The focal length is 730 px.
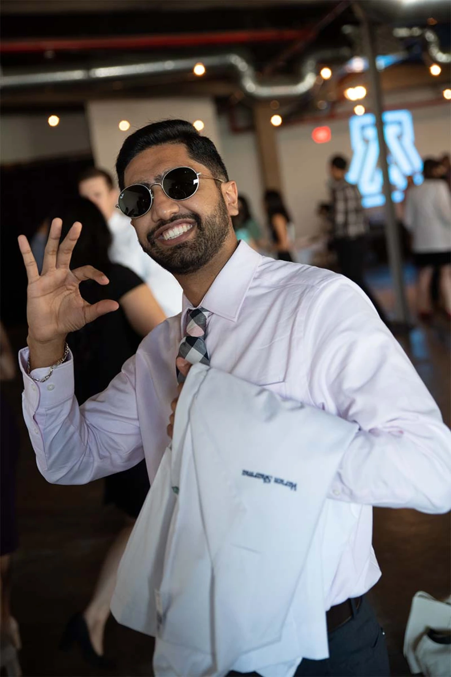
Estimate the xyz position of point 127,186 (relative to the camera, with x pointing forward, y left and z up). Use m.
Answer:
(1.34, 0.18, 0.28)

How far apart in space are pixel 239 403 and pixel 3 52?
934 centimetres

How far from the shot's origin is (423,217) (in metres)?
7.01

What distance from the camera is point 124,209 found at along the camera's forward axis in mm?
1349

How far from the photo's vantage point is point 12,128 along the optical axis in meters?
12.5

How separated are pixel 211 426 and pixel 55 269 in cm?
46

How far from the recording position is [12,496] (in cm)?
261

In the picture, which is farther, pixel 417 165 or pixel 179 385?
pixel 417 165

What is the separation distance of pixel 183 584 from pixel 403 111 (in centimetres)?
703

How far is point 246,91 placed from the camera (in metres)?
9.88

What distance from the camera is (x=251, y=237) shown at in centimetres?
665

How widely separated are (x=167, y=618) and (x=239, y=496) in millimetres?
232

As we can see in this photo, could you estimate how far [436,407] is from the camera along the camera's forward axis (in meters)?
1.14

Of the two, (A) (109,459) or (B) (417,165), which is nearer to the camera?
(A) (109,459)

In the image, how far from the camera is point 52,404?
1332 millimetres

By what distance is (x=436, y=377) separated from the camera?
5.16 metres

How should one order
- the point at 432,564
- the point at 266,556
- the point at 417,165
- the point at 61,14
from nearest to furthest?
the point at 266,556 → the point at 432,564 → the point at 417,165 → the point at 61,14

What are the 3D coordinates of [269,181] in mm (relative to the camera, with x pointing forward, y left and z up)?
(14805, -892, 3163)

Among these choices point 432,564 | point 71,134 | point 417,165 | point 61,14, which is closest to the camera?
point 432,564

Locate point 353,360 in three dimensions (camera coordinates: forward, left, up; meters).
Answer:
(1.12, -0.20, -0.03)

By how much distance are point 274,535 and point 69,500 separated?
3.60 metres

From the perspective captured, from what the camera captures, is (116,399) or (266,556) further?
(116,399)

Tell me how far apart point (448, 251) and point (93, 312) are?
247 inches
